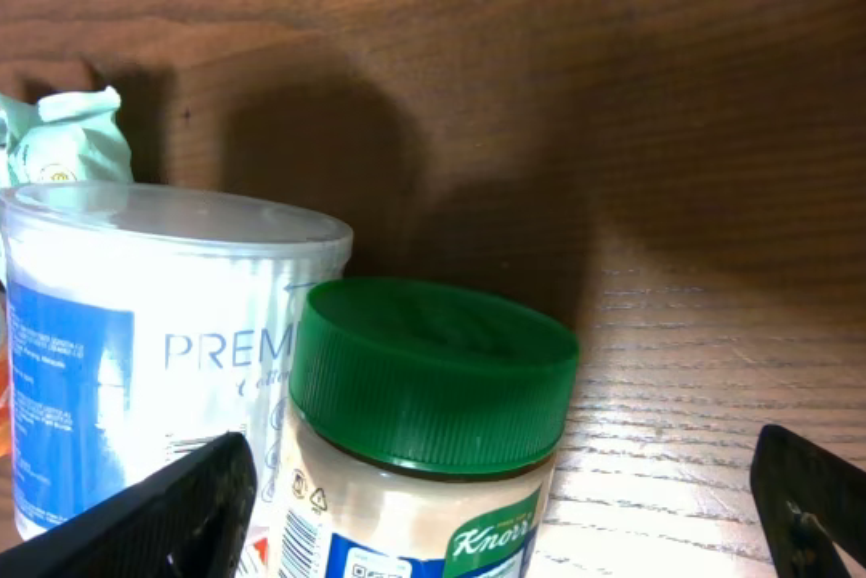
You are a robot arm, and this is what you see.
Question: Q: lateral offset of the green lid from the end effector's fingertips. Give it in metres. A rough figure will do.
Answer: left: 0.01

